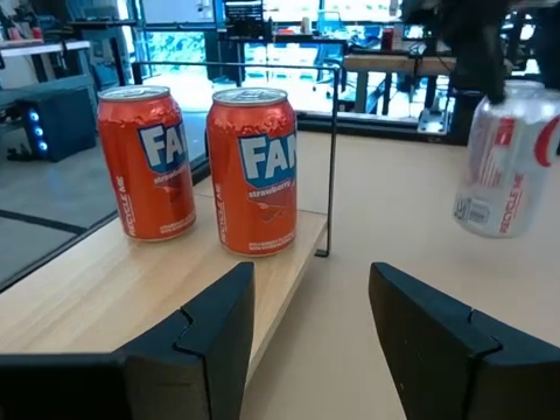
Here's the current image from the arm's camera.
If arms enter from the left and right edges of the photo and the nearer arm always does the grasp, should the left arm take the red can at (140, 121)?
yes
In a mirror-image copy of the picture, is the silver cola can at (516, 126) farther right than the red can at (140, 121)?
no
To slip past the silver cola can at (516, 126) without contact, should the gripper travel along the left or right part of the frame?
left
